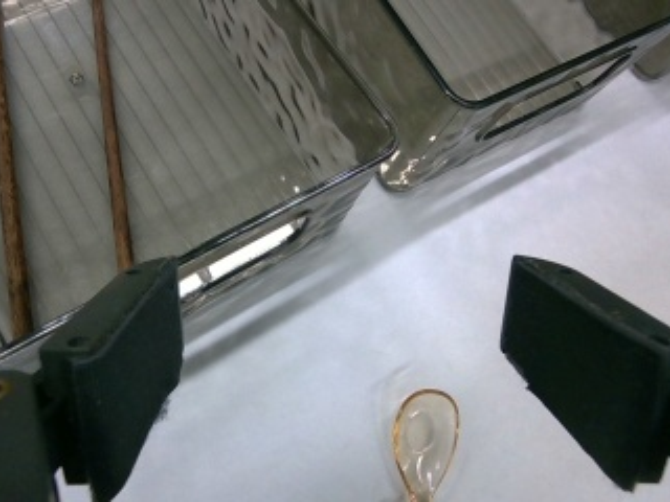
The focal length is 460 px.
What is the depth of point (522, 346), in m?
0.09
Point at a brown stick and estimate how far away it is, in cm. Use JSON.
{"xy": [9, 212], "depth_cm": 19.3}
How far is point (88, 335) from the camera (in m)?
0.07
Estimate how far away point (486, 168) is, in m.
0.25
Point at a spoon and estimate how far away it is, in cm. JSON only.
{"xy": [426, 423], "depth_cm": 19.8}
